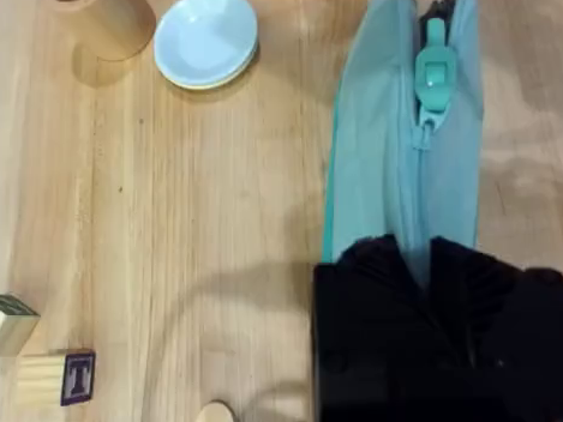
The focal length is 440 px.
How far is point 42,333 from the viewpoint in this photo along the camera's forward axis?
0.304 meters

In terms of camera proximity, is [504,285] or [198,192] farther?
[198,192]

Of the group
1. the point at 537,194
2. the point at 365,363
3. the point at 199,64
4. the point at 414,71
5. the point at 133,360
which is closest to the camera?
the point at 365,363

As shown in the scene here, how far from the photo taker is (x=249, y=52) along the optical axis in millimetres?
309

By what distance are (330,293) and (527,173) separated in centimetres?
18.6

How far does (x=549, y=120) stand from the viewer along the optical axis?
27.0 cm

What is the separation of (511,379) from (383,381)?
32mm

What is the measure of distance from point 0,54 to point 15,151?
9.3cm

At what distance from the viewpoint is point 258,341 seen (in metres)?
0.272

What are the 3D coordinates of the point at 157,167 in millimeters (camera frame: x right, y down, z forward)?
(-88, -31, 319)

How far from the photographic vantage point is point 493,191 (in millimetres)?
266

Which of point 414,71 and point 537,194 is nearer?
point 414,71

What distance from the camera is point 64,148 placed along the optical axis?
339 mm

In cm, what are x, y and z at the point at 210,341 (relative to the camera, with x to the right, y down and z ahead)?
(-4.4, 8.2, 27.8)

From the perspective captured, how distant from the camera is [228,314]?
11.03 inches

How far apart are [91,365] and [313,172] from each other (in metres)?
0.190

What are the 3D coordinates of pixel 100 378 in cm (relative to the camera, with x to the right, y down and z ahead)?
(-11.6, 10.8, 28.7)

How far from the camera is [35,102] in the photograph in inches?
14.03

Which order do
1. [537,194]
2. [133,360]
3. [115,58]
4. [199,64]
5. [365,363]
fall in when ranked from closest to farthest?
[365,363] < [537,194] < [133,360] < [199,64] < [115,58]

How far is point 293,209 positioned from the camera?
289 mm

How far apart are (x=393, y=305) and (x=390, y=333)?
13mm

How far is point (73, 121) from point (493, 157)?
0.304m

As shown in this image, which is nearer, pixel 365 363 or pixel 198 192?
pixel 365 363
